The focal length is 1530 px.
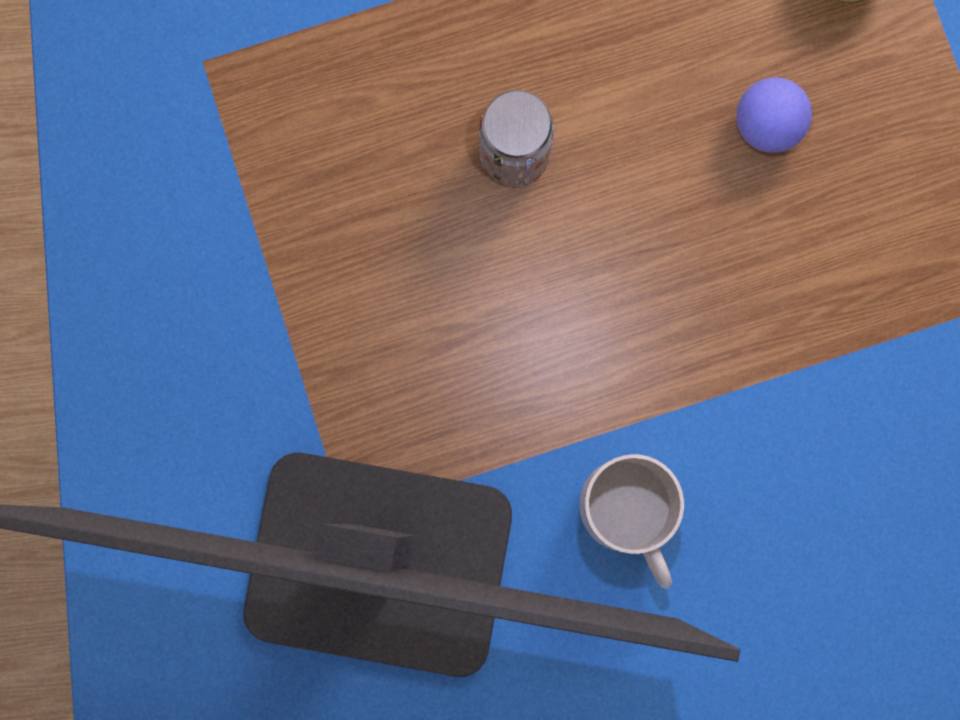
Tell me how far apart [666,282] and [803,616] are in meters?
0.32

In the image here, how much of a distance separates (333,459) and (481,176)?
291 millimetres

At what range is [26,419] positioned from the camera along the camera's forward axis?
2070mm

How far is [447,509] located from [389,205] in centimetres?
28.2

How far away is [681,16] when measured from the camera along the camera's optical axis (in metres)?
1.41

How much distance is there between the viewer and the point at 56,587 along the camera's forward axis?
6.711ft

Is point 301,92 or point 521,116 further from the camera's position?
point 301,92

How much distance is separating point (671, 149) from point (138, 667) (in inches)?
26.36

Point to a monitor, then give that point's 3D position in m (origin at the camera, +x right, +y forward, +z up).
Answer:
(365, 562), at (-0.081, 1.084, -0.144)

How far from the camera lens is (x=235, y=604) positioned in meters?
1.36

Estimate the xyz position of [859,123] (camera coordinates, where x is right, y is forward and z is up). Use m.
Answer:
(0.349, 1.402, 0.217)

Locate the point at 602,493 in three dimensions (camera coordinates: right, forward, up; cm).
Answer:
(10.9, 136.3, -11.9)

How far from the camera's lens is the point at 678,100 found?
55.32 inches

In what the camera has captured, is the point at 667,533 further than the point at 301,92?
No

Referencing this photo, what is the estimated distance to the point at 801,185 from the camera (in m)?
1.40

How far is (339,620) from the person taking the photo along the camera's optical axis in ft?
4.42

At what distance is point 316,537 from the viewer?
1.35 m

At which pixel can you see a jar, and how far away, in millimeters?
(516, 138), 1293 millimeters
